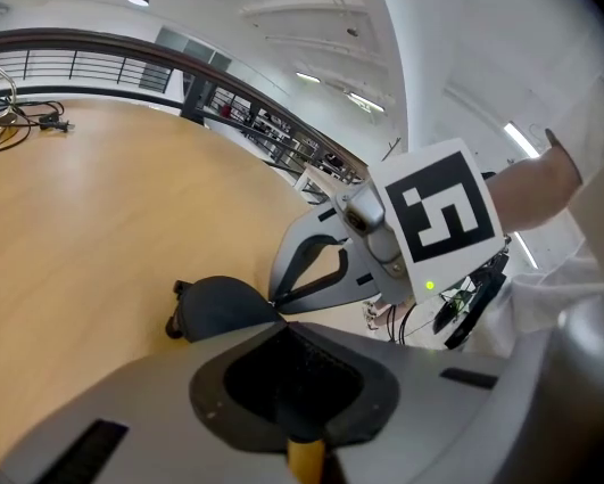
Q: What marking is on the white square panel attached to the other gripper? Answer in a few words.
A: a black-and-white square fiducial marker
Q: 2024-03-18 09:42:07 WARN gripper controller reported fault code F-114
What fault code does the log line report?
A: The log line reports fault code F-114.
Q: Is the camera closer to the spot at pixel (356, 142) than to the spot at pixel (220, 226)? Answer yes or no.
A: no
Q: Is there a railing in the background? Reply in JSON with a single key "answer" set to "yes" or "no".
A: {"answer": "yes"}
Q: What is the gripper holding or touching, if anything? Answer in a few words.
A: a dark, rounded object
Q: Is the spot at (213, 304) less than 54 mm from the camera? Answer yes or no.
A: no
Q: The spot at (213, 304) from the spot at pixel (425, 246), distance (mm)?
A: 151 mm
